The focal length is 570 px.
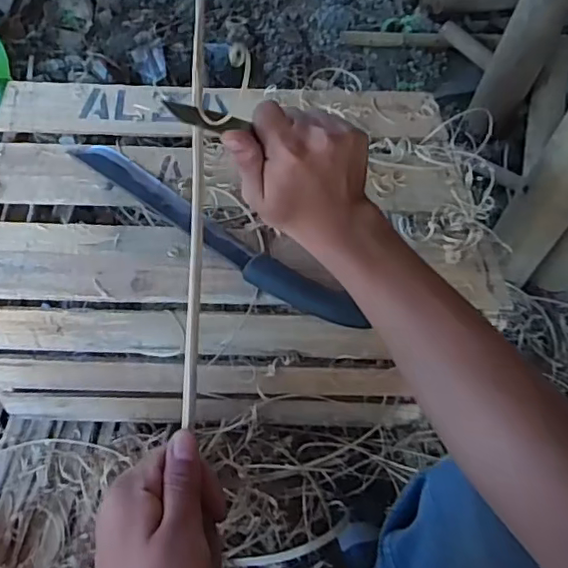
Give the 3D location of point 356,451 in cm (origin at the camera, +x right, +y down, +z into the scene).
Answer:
(8.5, 21.4, 84.0)

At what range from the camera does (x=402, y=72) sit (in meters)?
1.392

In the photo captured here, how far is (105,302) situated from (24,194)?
0.573 feet

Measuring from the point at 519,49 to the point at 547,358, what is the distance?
0.616m

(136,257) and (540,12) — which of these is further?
(540,12)

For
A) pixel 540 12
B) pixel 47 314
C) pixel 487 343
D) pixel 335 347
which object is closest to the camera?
pixel 487 343

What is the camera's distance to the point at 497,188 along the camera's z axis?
1251 mm

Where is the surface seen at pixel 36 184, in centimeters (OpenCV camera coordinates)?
(-29.0, -11.6, 62.0)

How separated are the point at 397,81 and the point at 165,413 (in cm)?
96.7

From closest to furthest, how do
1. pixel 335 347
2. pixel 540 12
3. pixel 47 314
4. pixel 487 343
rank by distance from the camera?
1. pixel 487 343
2. pixel 47 314
3. pixel 335 347
4. pixel 540 12

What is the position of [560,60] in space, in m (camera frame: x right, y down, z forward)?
(0.541, -0.459, 1.223)

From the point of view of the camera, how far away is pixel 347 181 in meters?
0.417

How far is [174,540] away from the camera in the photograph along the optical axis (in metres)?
0.284

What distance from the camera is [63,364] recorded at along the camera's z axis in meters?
0.681

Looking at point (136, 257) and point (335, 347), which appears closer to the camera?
point (136, 257)

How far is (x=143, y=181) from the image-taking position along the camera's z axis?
2.107 feet

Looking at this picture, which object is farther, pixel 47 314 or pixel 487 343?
pixel 47 314

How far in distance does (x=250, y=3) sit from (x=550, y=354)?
1098 millimetres

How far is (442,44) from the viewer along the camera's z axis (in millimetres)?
1411

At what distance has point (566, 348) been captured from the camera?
982mm

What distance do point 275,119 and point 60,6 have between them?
127.2 cm

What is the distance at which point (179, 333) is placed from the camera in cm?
60.5

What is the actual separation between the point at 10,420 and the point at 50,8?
1.082 metres
